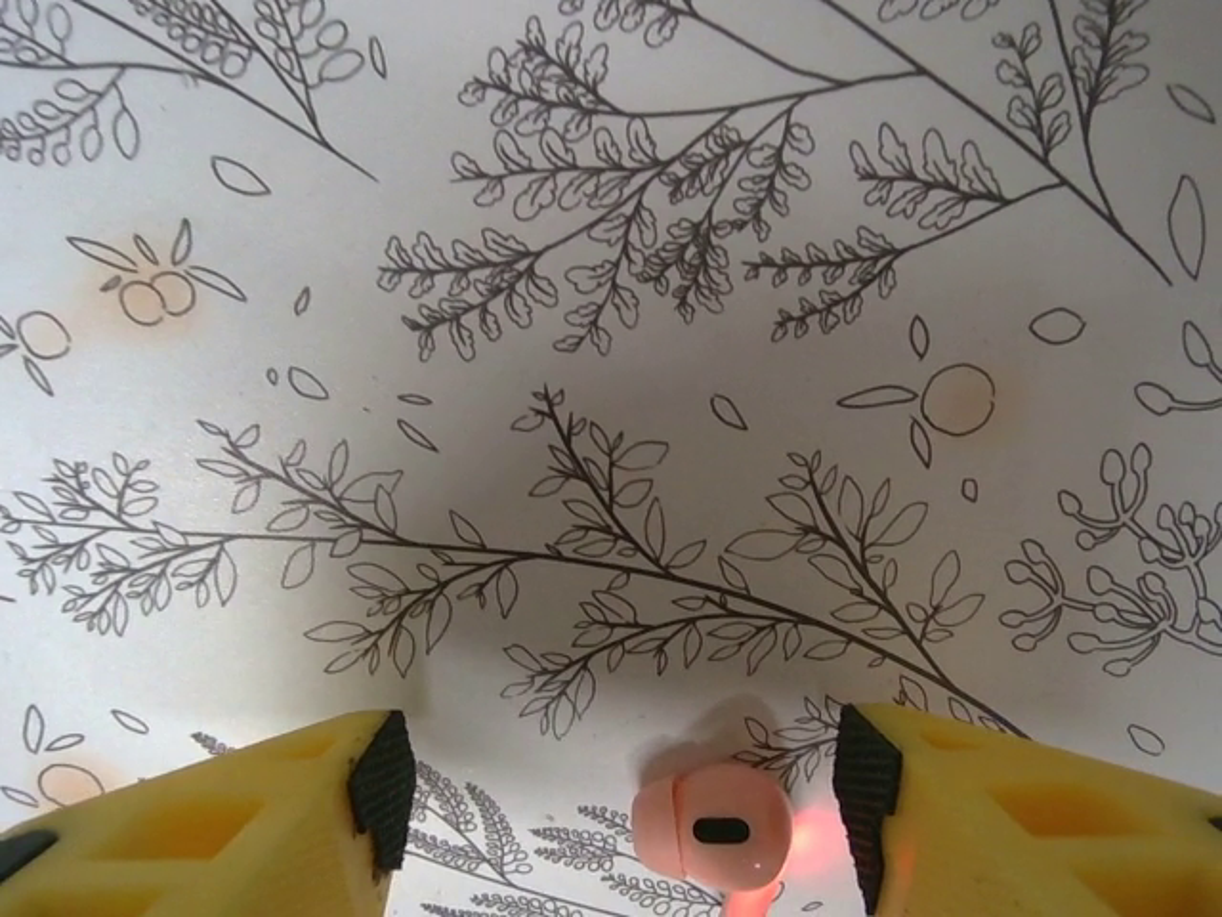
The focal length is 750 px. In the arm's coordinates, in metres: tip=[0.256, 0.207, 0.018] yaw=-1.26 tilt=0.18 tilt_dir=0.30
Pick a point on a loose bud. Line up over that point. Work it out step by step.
Loose bud: pixel (711, 828)
Spot straight below the gripper: (624, 705)
Error right in the picture ≈ 0.012 m
Error up in the picture ≈ -0.013 m
Picture right, in the arm's axes = (cos(yaw), sin(yaw)) = (cos(-1.26), sin(-1.26)) = (0.306, -0.952)
Picture up, in the arm's axes = (-sin(yaw), cos(yaw)) = (0.952, 0.306)
Move = error right · picture right + error up · picture up = 0.012 · (0.306, -0.952) + (-0.013) · (0.952, 0.306) = (-0.009, -0.015) m
Goal = tip + move = (0.256, 0.207) + (-0.009, -0.015) = (0.247, 0.192) m
Length of the move = √((-0.009)² + (-0.015)²) = 0.017 m
Already lined up (within 0.02 m)? 0.017 < 0.02, so yes
